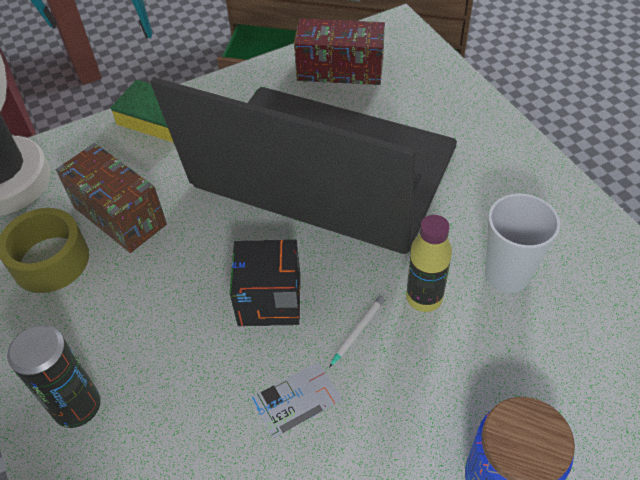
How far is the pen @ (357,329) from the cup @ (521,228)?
9.0 in.
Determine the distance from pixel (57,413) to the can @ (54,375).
2.9 in.
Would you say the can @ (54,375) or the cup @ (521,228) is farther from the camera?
The cup.
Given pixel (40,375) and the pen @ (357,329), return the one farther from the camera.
The pen @ (357,329).
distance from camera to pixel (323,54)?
41.2 in.
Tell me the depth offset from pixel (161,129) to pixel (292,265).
-8.5 in.
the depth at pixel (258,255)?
31.5 in.
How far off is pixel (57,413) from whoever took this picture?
28.5 in.
